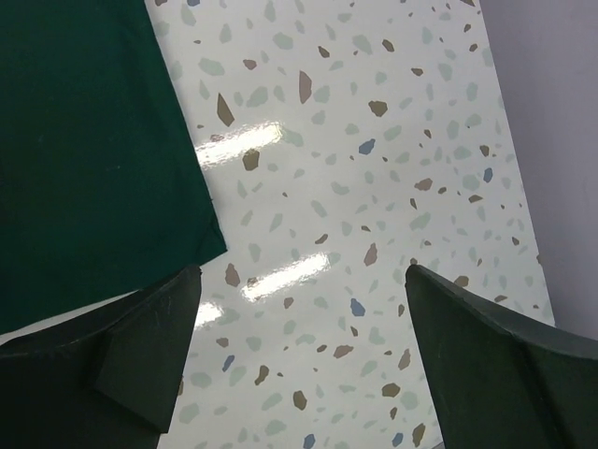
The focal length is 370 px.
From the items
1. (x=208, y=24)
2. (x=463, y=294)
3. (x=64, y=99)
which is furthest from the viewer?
(x=208, y=24)

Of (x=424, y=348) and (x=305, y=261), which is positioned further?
(x=305, y=261)

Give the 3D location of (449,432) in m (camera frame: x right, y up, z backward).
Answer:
(0.041, -0.058, -0.105)

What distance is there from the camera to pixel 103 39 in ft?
0.89

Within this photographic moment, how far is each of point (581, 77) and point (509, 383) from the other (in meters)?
0.38

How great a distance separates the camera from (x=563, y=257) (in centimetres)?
42.5

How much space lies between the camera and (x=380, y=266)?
0.36 meters

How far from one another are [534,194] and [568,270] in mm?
101

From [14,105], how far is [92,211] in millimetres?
89

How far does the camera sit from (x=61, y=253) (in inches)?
10.85

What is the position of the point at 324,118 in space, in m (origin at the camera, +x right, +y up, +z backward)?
(0.017, 0.101, -0.333)

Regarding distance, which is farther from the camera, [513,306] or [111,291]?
[513,306]

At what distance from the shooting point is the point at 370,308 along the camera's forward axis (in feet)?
1.19

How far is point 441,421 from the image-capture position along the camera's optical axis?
0.11m

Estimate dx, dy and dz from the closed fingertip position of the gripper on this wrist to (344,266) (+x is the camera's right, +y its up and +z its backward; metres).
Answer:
(0.038, -0.016, -0.202)

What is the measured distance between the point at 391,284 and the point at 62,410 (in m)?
0.33

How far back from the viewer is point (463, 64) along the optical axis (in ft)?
1.22

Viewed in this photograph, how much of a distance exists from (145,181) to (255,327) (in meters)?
0.16

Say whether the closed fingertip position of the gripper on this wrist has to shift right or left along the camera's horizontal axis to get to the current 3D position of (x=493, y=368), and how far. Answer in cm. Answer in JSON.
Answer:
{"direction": "right", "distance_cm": 4.3}

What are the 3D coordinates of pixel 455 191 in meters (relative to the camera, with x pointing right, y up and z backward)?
(0.156, 0.041, -0.383)

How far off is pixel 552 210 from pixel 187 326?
432 mm

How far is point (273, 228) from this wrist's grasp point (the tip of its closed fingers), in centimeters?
18.1

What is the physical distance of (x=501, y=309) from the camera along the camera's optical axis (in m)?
0.10

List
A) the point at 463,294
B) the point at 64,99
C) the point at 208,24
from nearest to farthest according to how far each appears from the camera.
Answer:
the point at 463,294 < the point at 64,99 < the point at 208,24

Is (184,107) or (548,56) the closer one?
(184,107)

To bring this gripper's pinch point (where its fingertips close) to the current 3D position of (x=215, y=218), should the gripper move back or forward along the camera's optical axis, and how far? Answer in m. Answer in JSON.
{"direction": "forward", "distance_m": 0.160}

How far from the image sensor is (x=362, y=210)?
0.35m
